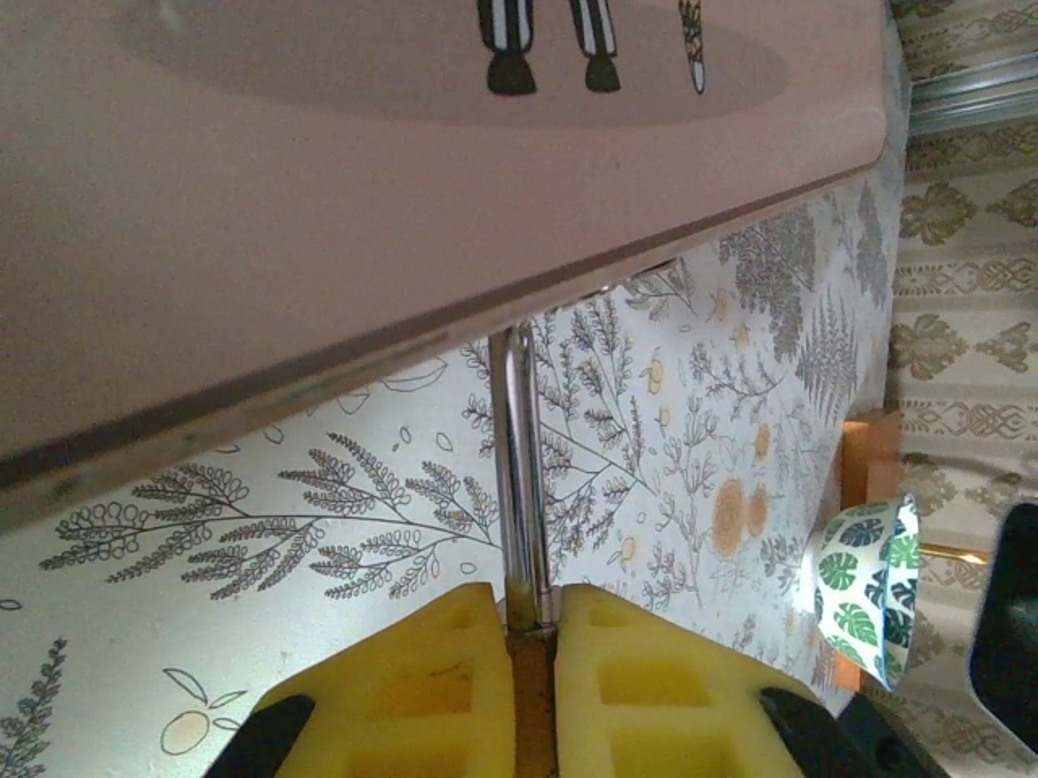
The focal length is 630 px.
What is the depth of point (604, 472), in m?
0.23
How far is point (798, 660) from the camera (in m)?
0.42
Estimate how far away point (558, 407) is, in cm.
20.2
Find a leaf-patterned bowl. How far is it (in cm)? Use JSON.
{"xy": [866, 551], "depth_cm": 36.9}
